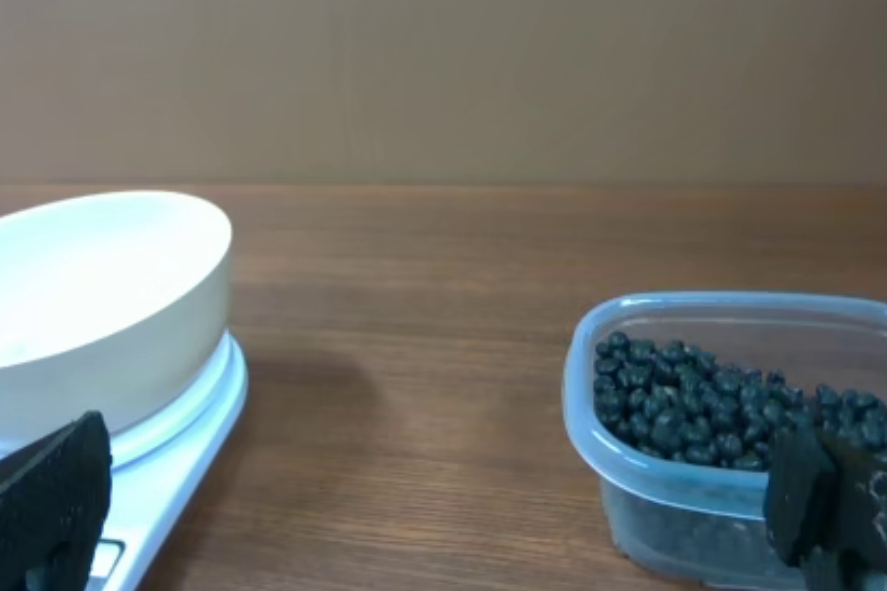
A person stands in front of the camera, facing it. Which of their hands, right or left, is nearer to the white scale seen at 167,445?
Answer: right
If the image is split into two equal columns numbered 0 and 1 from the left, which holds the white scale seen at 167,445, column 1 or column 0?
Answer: column 0
